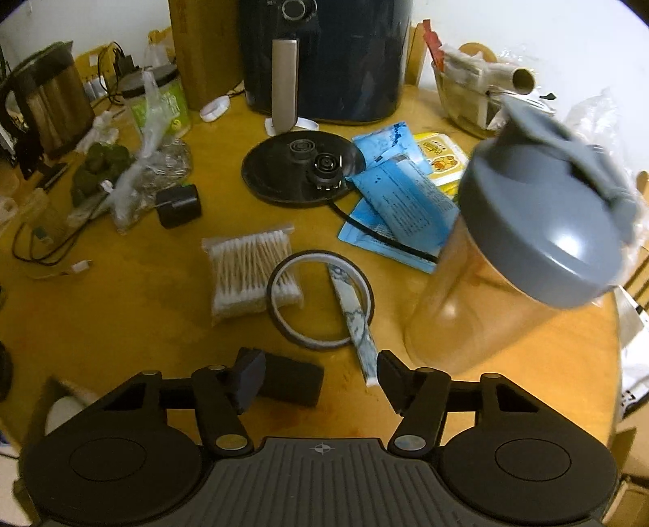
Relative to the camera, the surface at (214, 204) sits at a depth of 0.333 meters.
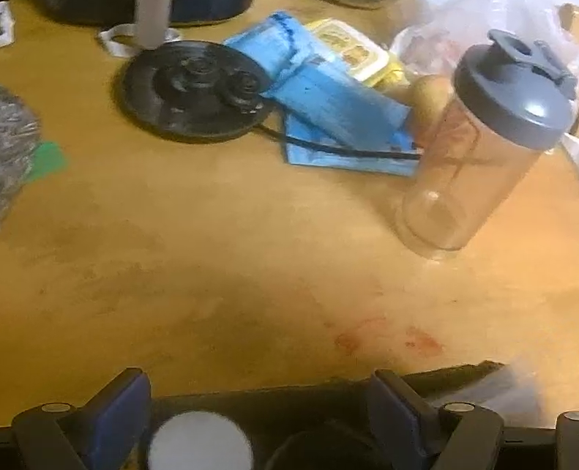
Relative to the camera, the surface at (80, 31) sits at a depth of 0.550 meters.
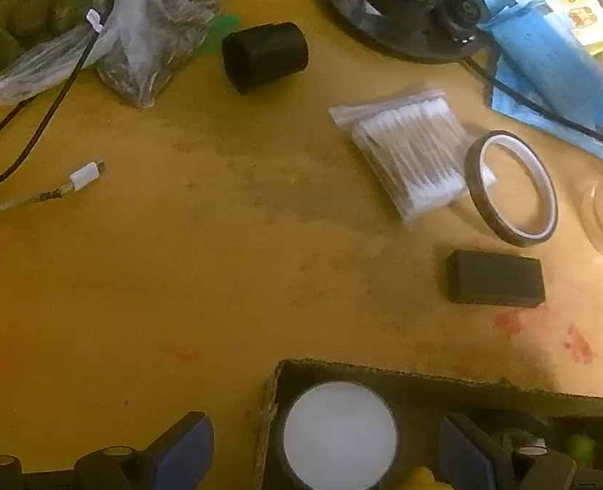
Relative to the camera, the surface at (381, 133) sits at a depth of 0.350 meters.
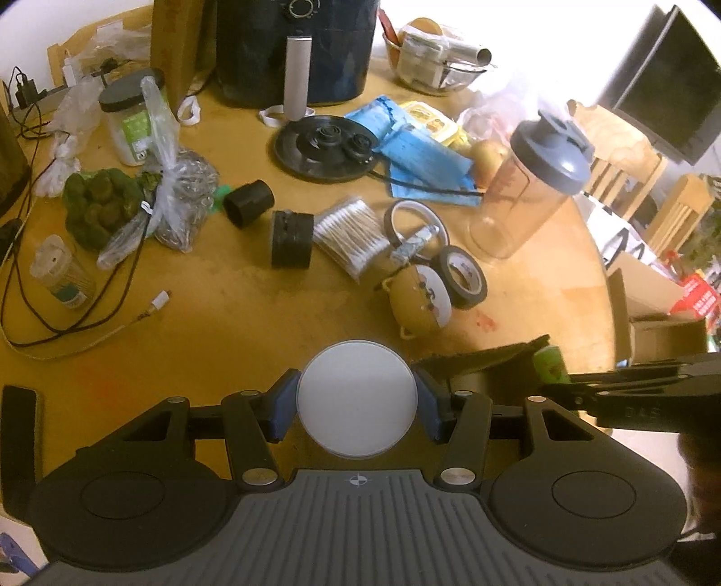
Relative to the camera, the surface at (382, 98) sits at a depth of 0.483 meters.
